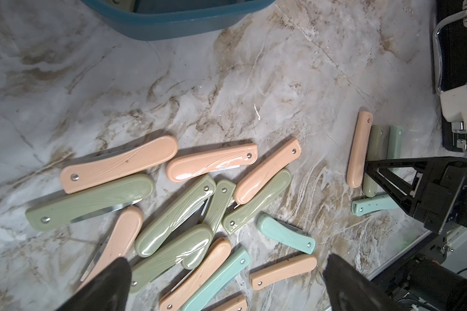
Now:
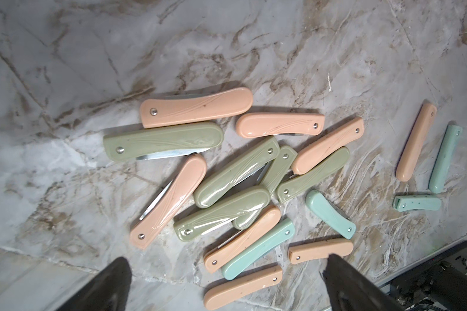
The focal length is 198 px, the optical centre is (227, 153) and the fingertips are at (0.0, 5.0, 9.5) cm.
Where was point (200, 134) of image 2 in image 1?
[128, 188]
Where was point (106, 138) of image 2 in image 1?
[28, 212]
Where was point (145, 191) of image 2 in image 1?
[83, 252]
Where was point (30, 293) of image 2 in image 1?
out of view
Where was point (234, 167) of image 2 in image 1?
[171, 211]
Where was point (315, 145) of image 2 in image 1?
[254, 173]
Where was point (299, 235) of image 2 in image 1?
[258, 260]
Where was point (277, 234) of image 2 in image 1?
[232, 265]
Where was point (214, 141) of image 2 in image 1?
[145, 192]
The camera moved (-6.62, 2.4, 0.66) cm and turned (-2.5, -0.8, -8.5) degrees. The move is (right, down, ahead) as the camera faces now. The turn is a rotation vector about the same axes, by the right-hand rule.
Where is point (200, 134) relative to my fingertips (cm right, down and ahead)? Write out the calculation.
In image 1: (128, 188)
Lens distortion: small
Corrected for the turn = (128, 188) rotated by (2.5, 0.8, 8.5) degrees = (129, 164)
Parallax in x = 129 − 200 = -71 px
Pixels from centre = 129 − 227 = -98 px
Depth = (focal length × move right − pixels from centre × move ahead) / parallax = (198 × (-6.62) − (-98) × 0.66) / (-71) = (-1310.76 − (-64.68)) / (-71) = -1246.08 / (-71) = 17.6 cm
Right of the camera = (x − centre x) × depth / focal length = (200 − 227) × 17.6 / 198 = -2.4 cm
Down from the camera = (y − centre y) × depth / focal length = (134 − 153) × 17.6 / 198 = -1.7 cm
Offset = (right, down, depth) − fingertips = (-2.4, -1.7, 17.6) − (0.0, 5.0, 9.5) = (-2.4, -6.7, 8.1) cm
Is that point where the fingertips would close? no
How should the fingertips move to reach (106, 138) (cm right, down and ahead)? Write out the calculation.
In image 1: (28, 212)
Lens distortion: small
Corrected for the turn = (28, 212) rotated by (2.5, 0.8, 8.5) degrees = (29, 173)
Parallax in x = 29 − 106 = -77 px
Pixels from centre = 29 − 227 = -198 px
Depth = (focal length × move right − pixels from centre × move ahead) / parallax = (198 × (-6.62) − (-198) × 0.66) / (-77) = (-1310.76 − (-130.68)) / (-77) = -1180.08 / (-77) = 15.3 cm
Right of the camera = (x − centre x) × depth / focal length = (106 − 227) × 15.3 / 198 = -9.4 cm
Down from the camera = (y − centre y) × depth / focal length = (138 − 153) × 15.3 / 198 = -1.2 cm
Offset = (right, down, depth) − fingertips = (-9.4, -1.2, 15.3) − (0.0, 5.0, 9.5) = (-9.4, -6.2, 5.8) cm
Is that point where the fingertips would close? no
